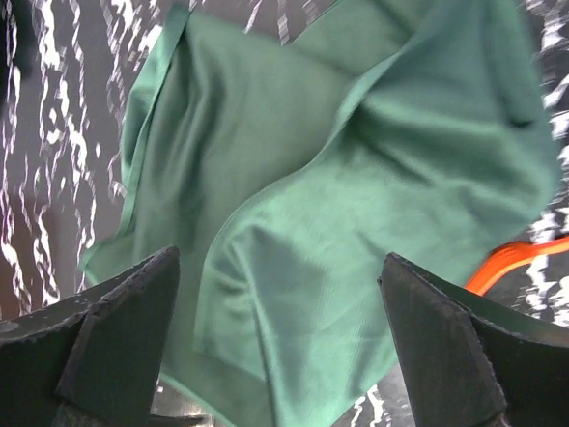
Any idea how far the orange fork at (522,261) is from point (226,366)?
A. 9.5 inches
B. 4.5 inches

A

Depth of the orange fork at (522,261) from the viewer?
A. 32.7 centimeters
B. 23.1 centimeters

B

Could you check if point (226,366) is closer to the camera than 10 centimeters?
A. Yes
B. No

B

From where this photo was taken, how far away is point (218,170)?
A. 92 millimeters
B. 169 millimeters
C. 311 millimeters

C

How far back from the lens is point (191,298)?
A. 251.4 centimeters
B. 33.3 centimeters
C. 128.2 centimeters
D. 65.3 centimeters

B

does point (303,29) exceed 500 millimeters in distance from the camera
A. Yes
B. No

B

